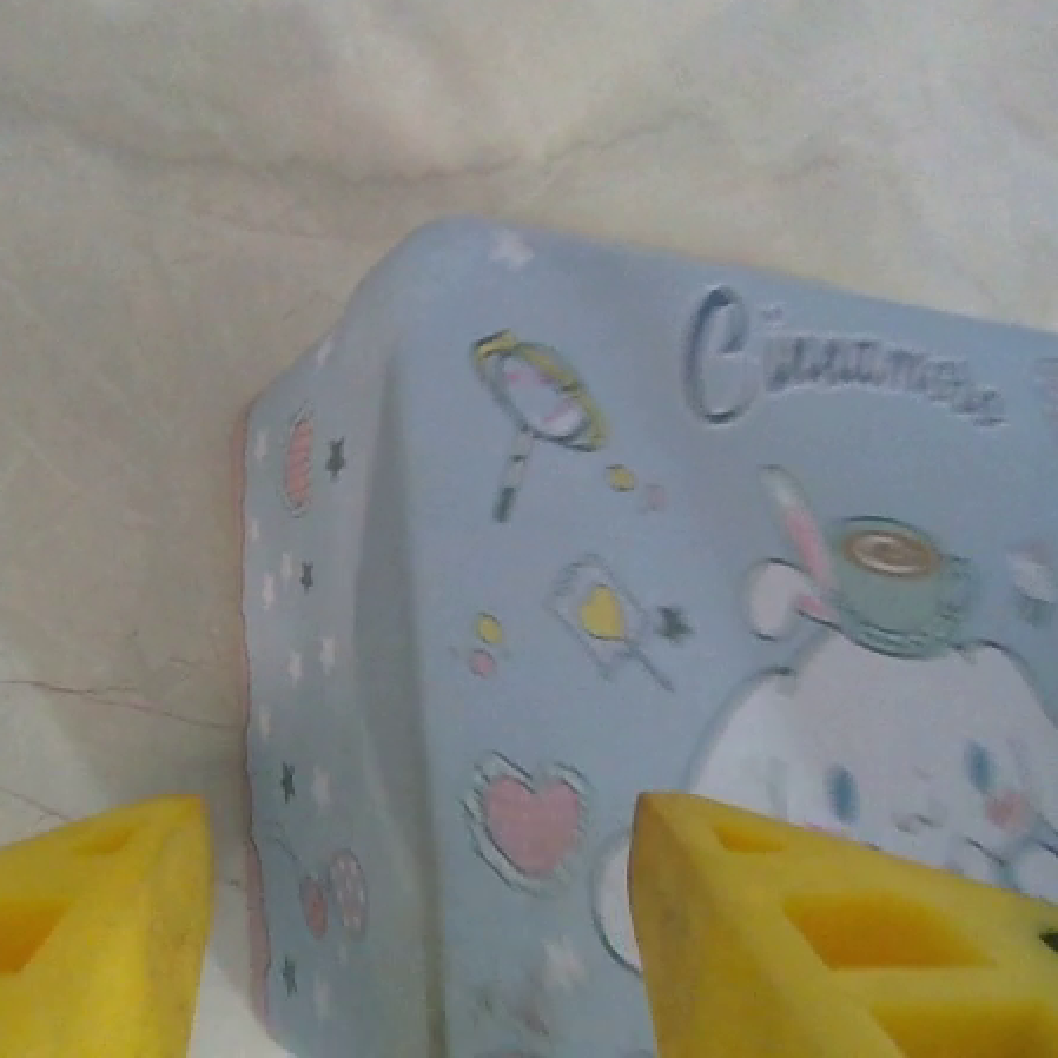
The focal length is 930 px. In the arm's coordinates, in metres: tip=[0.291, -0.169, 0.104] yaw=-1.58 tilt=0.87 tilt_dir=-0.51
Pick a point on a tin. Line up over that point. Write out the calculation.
Tin: at (734, 637)
Where the gripper would land: (181, 809)
Gap right in the image ≈ 0.057 m
Gap up in the image ≈ 0.026 m
Image right, in the arm's axes = (cos(yaw), sin(yaw)) = (cos(-1.58), sin(-1.58)) = (-0.009, -1.000)
Image up, in the arm's axes = (-sin(yaw), cos(yaw)) = (1.000, -0.009)
Move = gap right × image right + gap up × image up = 0.057 × (-0.009, -1.000) + 0.026 × (1.000, -0.009) = (0.025, -0.057) m
Target = tip + move = (0.291, -0.169) + (0.025, -0.057) = (0.316, -0.226) m
Length of the move = √(0.025² + (-0.057)²) = 0.062 m
Lined up already (within 0.02 m)? 0.062 ≥ 0.02, so no
